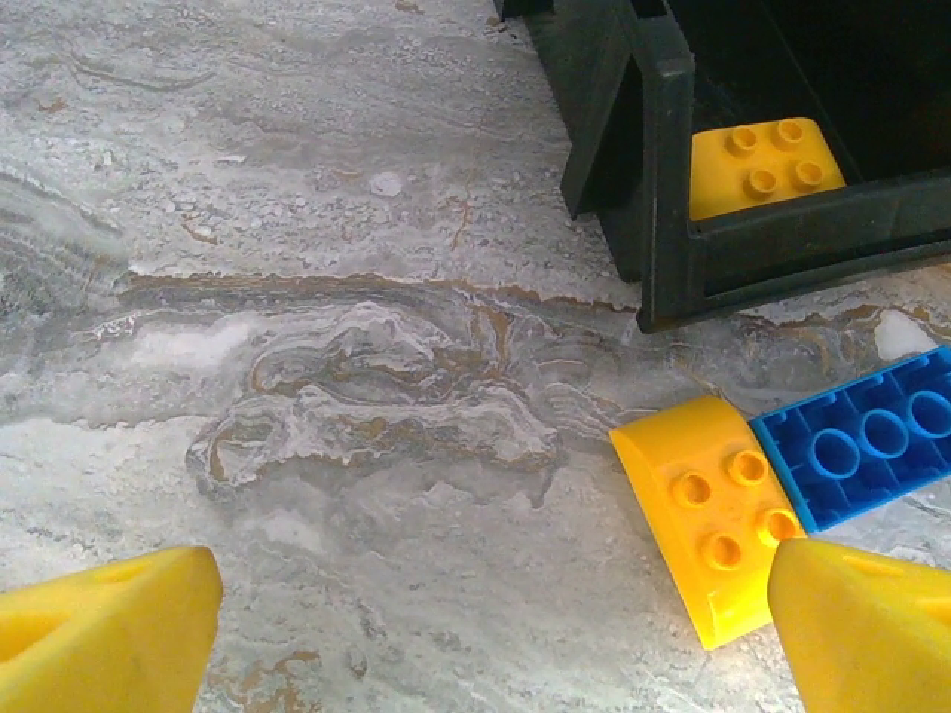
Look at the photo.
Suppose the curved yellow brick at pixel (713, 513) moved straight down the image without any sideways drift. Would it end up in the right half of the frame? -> yes
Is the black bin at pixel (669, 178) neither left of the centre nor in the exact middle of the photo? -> yes
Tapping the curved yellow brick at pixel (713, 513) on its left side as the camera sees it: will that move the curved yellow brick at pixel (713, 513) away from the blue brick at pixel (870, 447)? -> no
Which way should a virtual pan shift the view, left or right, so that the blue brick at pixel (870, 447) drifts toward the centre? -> right
